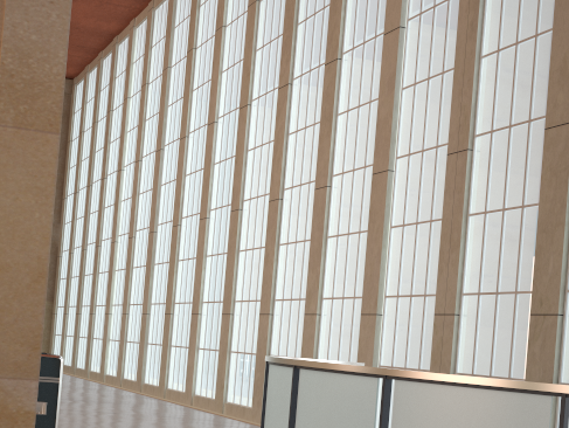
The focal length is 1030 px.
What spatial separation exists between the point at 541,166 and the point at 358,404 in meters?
9.26

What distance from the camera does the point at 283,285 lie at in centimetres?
3080

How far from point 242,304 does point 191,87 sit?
11.2 m

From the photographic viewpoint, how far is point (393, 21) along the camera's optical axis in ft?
86.6

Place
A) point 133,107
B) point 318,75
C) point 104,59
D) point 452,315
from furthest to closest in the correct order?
point 104,59, point 133,107, point 318,75, point 452,315

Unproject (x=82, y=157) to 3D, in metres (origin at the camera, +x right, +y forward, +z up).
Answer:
(-11.59, 59.26, 3.26)

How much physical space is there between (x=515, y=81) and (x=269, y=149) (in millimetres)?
12645

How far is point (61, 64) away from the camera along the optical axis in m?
8.72

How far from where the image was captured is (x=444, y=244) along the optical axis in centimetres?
2281

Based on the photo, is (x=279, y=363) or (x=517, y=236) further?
(x=517, y=236)

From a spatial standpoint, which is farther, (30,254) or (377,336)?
(377,336)

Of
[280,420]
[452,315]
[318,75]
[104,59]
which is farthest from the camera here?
[104,59]

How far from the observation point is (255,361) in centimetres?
3203

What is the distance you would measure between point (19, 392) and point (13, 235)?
1.30 metres

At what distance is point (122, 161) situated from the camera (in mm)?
50014

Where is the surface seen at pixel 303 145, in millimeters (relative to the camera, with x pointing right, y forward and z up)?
(526, 30807, 1974)

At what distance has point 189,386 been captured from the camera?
3698 centimetres

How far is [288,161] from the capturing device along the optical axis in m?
31.7

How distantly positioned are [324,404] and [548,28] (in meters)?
10.6

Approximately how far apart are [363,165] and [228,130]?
421 inches

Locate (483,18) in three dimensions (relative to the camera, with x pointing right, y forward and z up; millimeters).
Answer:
(4170, 22922, 4098)

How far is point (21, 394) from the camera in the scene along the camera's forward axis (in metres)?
8.32

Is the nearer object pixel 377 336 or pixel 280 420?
pixel 280 420
